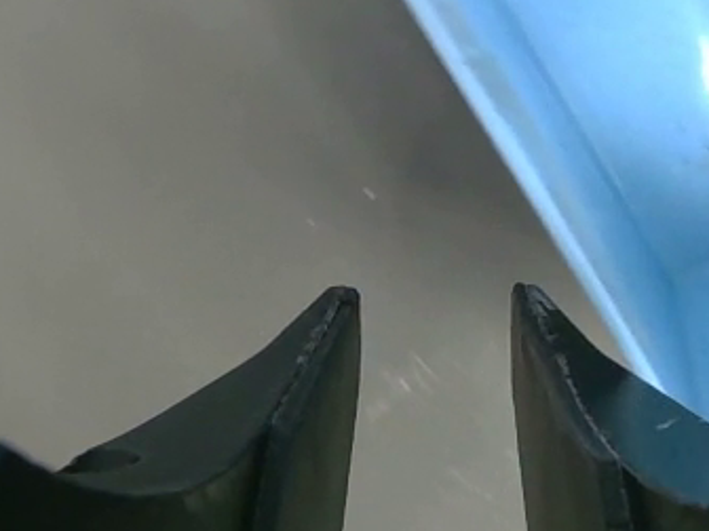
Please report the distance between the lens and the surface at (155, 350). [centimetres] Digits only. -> 20
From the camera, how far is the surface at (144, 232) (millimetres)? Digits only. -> 187
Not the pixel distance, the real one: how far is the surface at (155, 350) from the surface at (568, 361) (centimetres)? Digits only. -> 12
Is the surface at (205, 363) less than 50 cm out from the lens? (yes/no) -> yes
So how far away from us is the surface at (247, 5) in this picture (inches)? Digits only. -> 7
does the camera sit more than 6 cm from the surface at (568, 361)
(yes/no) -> yes
